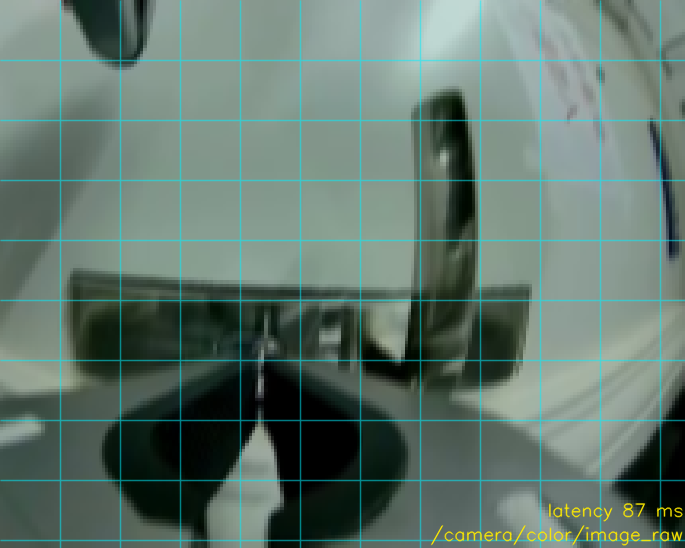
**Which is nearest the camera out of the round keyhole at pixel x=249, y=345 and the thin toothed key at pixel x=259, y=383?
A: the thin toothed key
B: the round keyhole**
A

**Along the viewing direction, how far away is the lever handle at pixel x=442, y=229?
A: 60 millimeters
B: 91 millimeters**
B

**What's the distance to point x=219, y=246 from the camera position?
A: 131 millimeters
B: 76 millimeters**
A

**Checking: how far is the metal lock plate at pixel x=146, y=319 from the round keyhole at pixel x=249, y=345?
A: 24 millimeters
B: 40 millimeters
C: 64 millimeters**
C

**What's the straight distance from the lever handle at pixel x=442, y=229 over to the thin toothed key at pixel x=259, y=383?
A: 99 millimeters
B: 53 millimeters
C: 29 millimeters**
A

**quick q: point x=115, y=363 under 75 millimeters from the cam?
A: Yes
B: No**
B

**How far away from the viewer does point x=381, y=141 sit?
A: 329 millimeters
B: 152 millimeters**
B

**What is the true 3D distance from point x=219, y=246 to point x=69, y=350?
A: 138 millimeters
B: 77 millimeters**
A

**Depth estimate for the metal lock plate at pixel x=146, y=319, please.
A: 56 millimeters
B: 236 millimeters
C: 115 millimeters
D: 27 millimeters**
C

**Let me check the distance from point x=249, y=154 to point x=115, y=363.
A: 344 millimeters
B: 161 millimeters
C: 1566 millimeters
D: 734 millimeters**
B

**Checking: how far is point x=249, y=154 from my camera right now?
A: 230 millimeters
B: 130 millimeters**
B

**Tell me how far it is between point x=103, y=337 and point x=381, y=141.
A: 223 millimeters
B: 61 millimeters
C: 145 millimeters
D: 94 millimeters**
A

